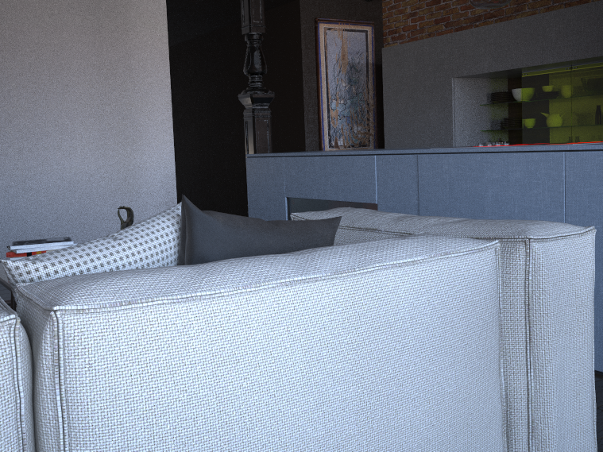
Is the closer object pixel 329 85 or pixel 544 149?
pixel 544 149

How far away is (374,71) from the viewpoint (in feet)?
25.8

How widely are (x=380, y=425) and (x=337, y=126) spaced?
6427 mm

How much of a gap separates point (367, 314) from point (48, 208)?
17.2 feet

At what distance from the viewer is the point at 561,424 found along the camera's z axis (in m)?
1.73

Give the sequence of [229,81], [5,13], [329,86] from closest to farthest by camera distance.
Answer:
[5,13]
[329,86]
[229,81]

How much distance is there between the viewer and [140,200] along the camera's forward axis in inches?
257

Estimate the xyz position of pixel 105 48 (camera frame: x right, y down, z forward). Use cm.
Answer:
(-177, -160, 624)

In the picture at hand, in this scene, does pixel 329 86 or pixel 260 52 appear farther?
pixel 329 86

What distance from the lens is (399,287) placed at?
1.45 metres

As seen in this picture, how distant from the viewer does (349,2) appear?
7674 mm

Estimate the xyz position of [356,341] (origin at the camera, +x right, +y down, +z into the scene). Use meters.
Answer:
(0.11, 0.22, 1.37)

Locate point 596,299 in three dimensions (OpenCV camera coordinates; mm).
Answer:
(1070, 268, 2609)

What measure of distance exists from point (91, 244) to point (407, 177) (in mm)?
2182

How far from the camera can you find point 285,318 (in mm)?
1302

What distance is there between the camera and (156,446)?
1.15 meters

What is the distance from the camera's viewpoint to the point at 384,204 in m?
3.56

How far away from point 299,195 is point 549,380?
2629 millimetres

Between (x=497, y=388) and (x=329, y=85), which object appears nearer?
(x=497, y=388)

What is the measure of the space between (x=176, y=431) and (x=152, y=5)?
5917mm

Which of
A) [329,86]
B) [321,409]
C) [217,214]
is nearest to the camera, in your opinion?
[321,409]

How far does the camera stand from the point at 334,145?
7.64 m

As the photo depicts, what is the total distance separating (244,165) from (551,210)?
6.22 metres
